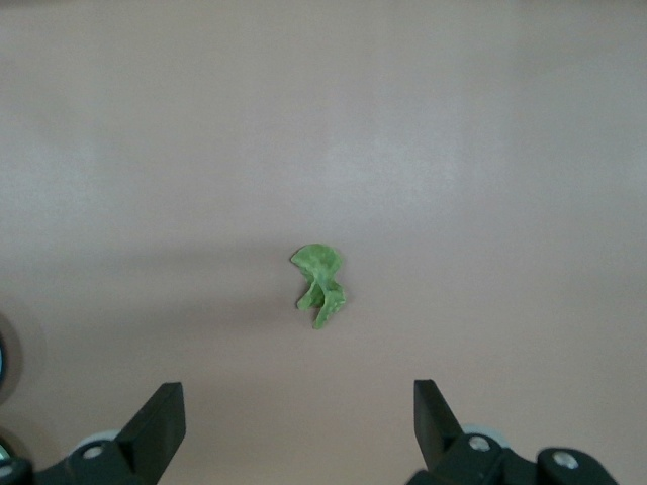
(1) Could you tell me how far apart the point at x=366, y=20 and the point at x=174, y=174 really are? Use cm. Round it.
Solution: roughly 36 centimetres
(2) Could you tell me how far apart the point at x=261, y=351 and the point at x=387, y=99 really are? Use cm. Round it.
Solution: roughly 43 centimetres
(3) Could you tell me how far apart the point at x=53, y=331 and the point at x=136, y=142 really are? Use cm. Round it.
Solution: roughly 32 centimetres
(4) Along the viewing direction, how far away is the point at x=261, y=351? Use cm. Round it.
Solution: roughly 62 centimetres
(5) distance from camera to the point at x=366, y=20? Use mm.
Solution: roughly 567 millimetres
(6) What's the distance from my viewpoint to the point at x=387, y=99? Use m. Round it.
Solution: roughly 0.58 metres
